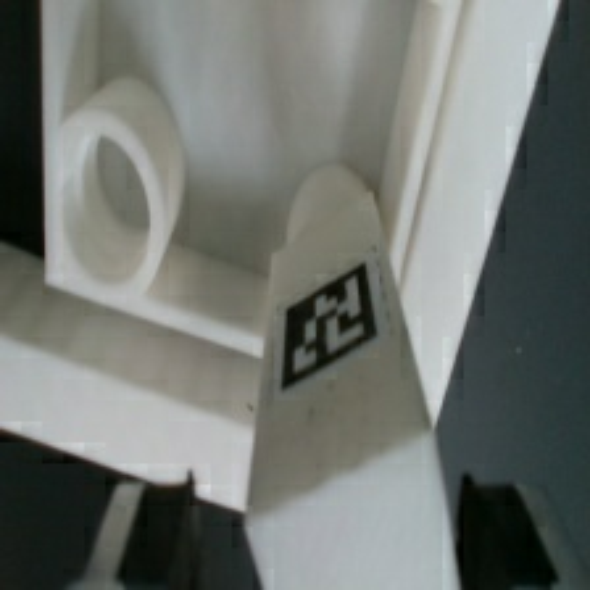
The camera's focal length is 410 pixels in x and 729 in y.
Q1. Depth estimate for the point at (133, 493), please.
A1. 8.0 centimeters from the camera.

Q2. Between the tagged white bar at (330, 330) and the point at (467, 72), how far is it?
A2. My estimate is 5.5 centimeters.

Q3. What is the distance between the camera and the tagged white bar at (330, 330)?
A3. The camera is 8.9 centimeters from the tagged white bar at (330, 330).

